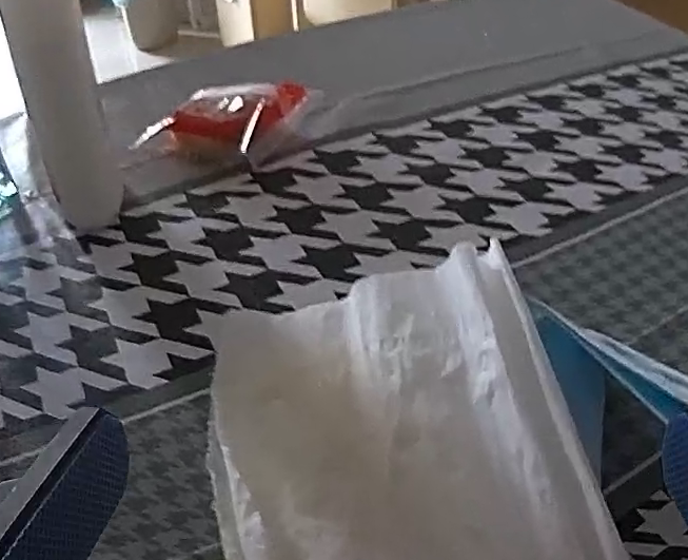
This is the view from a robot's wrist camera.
Tell me how far into the scene the point at (588,437) sits, measured from the camera. [inches]
7.6
Checking: how far is the point at (364,252) from my camera right now? [inches]
11.2
Guess how far the point at (165,219) is from the lens. [inches]
12.1
Camera distance of the point at (521,160)? [inches]
13.0
Measure the straight-line distance from the point at (351,145) to the point at (588,437). [inches]
8.3
